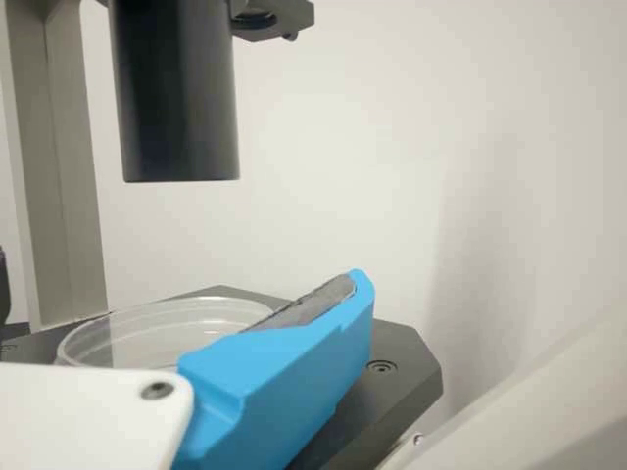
How far is the point at (81,227) from me, looking through this camera (millimeters)?
Answer: 255 mm
What's the distance from my viewpoint to the smooth black cylindrical condenser at (174,88) (millimeters)?
Answer: 144 mm
How long would a straight line from the smooth black cylindrical condenser at (174,88) to the point at (563,291) be (millimeters)?
Answer: 415 mm
